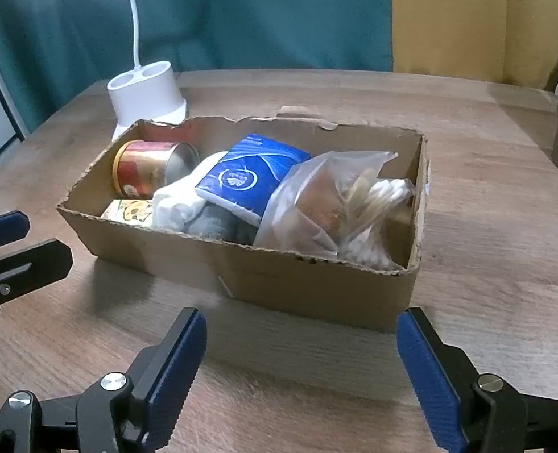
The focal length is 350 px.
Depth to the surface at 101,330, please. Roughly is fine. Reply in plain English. In camera coordinates, the surface at 101,330 has a depth of 23 centimetres.
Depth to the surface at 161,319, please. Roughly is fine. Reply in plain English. In camera coordinates, the surface at 161,319 has a depth of 23 centimetres.
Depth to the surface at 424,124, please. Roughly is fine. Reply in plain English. In camera coordinates, the surface at 424,124 has a depth of 35 centimetres.
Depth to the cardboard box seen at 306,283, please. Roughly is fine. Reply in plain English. In camera coordinates, the cardboard box seen at 306,283 has a depth of 18 centimetres.
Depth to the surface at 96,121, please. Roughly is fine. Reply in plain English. In camera coordinates, the surface at 96,121 has a depth of 50 centimetres.
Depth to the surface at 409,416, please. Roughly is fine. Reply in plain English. In camera coordinates, the surface at 409,416 has a depth of 16 centimetres.
